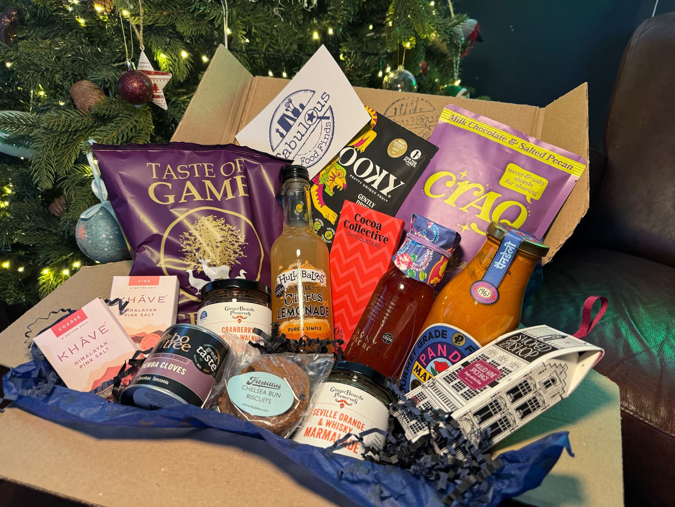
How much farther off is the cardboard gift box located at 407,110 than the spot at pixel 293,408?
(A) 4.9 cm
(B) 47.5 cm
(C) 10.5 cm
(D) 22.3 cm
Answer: D
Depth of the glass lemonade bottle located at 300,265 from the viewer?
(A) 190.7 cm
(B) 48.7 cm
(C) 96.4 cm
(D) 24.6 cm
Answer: B
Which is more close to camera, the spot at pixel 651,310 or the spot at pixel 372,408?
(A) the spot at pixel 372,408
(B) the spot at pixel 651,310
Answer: A
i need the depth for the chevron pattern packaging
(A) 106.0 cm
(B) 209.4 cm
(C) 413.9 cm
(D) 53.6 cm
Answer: D
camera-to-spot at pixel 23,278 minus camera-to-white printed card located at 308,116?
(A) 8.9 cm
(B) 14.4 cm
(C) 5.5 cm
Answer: B
